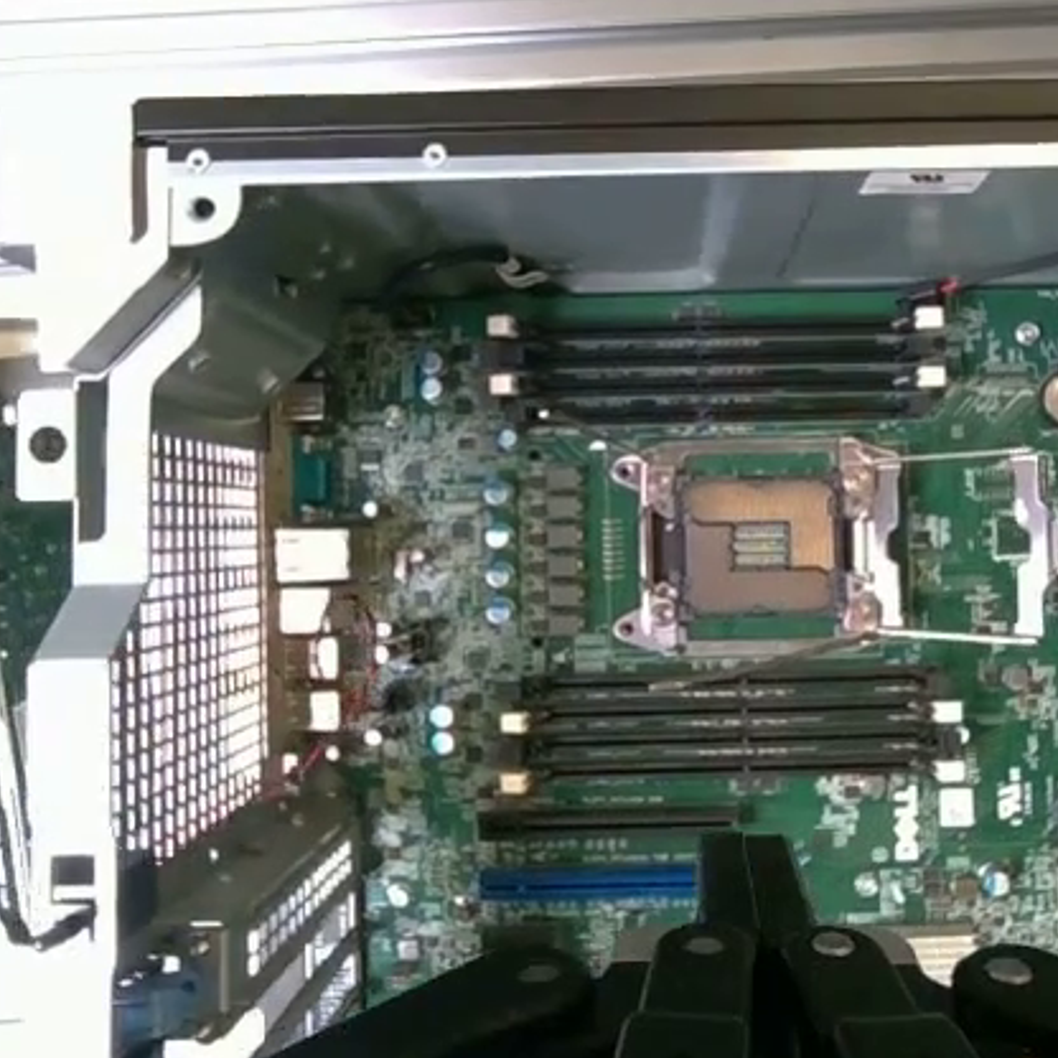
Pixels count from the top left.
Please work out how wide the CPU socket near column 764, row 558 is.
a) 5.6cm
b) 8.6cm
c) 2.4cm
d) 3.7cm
b)
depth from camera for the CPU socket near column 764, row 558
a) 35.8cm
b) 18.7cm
a)
